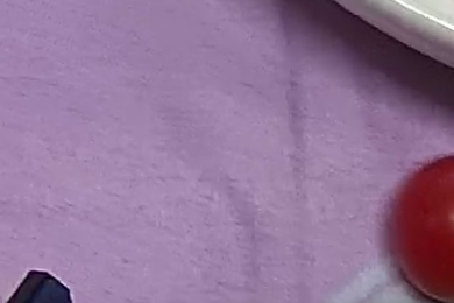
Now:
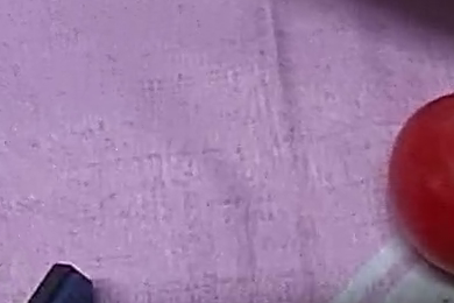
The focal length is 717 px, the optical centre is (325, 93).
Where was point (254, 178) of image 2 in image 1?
[262, 205]
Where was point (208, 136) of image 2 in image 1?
[226, 165]
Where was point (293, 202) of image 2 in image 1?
[294, 228]
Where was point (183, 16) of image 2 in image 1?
[207, 56]
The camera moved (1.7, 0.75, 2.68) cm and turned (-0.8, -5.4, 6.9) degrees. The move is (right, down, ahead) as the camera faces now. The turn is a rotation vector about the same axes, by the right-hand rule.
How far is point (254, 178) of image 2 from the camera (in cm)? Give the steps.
Same point in image 1: (262, 205)
Lens distortion: small
Corrected for the turn = (262, 205) rotated by (0.8, 5.4, -6.9) degrees = (343, 197)
Parallax in x = 343 - 254 = 89 px
Pixels from centre = 343 - 325 = 18 px
Depth = (focal length * move right - pixels from centre * move ahead) / parallax = (717 * 1.7 - 18 * 2.68) / 89 = (1218.9 - 48.24) / 89 = 1170.66 / 89 = 13.2 cm
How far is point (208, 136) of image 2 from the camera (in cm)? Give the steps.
Same point in image 1: (226, 165)
Lens distortion: small
Corrected for the turn = (226, 165) rotated by (0.8, 5.4, -6.9) degrees = (303, 162)
Parallax in x = 303 - 208 = 95 px
Pixels from centre = 303 - 325 = -22 px
Depth = (focal length * move right - pixels from centre * move ahead) / parallax = (717 * 1.7 - (-22) * 2.68) / 95 = (1218.9 - (-58.96)) / 95 = 1277.86 / 95 = 13.5 cm
